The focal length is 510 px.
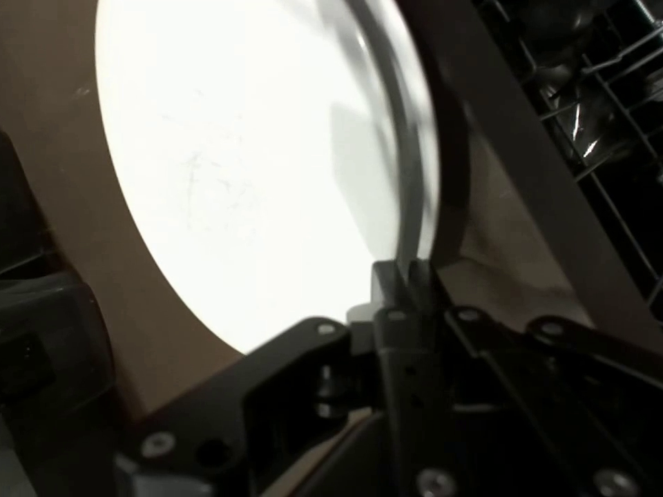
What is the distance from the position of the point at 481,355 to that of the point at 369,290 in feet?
0.265

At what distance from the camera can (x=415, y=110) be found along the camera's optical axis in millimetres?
149

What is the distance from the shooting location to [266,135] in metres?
0.205

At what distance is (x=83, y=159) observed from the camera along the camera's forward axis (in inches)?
15.63

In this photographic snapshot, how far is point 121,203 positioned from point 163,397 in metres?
0.198

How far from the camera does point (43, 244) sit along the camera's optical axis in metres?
0.563

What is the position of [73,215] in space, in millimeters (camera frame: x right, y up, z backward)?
(-240, 31, -464)

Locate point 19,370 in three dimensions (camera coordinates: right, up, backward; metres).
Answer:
(-0.301, -0.118, -0.480)

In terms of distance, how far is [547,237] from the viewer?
0.525 feet

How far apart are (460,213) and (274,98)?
82 mm

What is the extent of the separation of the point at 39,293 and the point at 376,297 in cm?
45.0

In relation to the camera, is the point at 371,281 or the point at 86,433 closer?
the point at 371,281

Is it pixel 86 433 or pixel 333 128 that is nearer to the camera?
pixel 333 128

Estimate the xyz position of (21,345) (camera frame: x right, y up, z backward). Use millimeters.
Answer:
(-298, -93, -477)

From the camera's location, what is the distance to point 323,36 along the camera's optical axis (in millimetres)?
163

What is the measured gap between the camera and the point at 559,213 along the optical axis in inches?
6.69

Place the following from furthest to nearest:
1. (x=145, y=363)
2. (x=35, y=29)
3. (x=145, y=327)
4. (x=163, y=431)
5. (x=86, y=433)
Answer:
(x=86, y=433)
(x=145, y=363)
(x=145, y=327)
(x=35, y=29)
(x=163, y=431)

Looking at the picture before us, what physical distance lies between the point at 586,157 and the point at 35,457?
0.654 m

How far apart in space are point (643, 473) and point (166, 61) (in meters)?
0.232

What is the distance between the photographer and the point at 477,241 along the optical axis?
0.572 feet

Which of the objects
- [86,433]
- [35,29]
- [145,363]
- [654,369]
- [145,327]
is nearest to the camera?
[654,369]

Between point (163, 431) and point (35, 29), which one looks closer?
point (163, 431)

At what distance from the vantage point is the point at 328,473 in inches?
3.23
